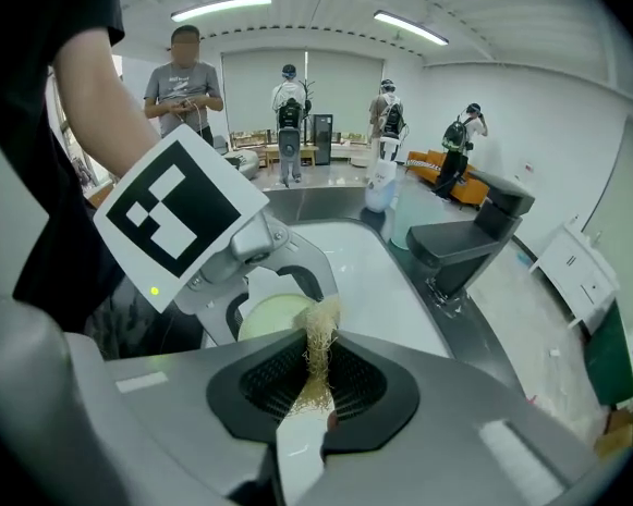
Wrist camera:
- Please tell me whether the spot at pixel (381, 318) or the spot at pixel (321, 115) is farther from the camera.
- the spot at pixel (321, 115)
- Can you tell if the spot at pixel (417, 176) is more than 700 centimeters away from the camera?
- nope
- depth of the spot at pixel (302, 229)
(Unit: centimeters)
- 35.3 centimeters
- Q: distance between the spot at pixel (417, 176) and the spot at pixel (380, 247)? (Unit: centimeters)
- 402.3 centimeters
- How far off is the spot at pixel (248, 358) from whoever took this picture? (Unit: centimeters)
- 6.2 centimeters
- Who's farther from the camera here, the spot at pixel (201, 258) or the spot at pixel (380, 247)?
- the spot at pixel (380, 247)
